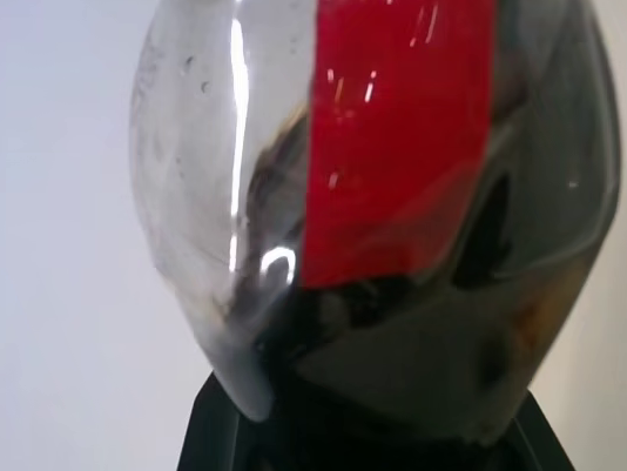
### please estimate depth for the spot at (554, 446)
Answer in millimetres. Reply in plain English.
Close to 68 mm.

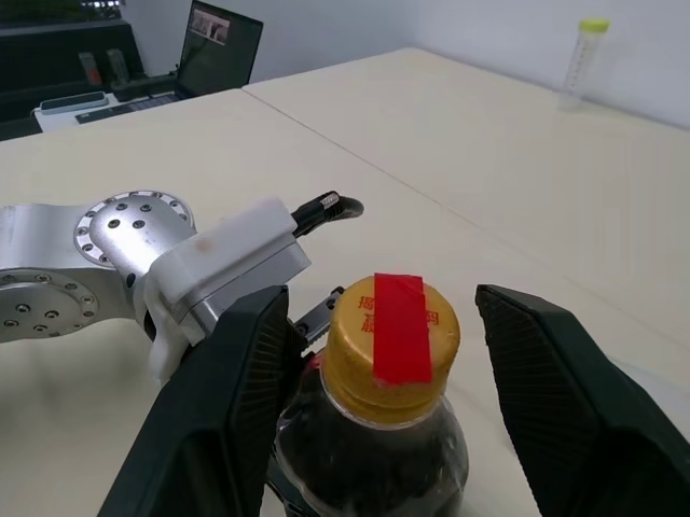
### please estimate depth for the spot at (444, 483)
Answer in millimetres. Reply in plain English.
Close to 105 mm.

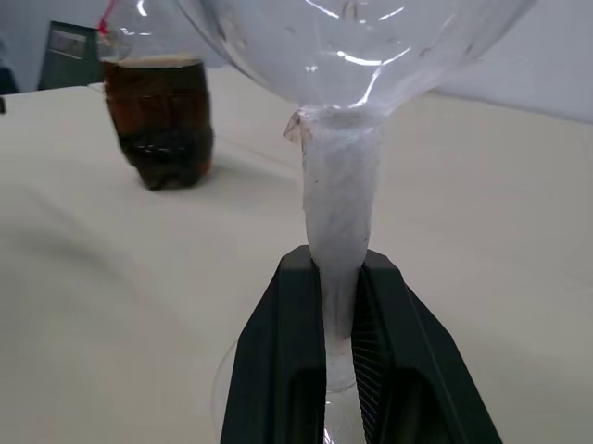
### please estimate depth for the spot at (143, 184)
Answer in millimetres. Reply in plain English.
Close to 281 mm.

